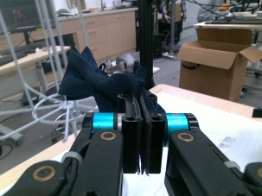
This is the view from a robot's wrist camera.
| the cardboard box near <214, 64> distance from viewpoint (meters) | 1.65 |
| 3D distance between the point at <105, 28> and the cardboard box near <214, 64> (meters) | 2.01 |
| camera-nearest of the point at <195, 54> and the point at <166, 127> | point at <166, 127> |
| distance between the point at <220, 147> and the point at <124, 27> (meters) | 3.23 |
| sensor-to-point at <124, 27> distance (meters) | 3.37 |
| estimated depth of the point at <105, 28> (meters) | 3.07 |
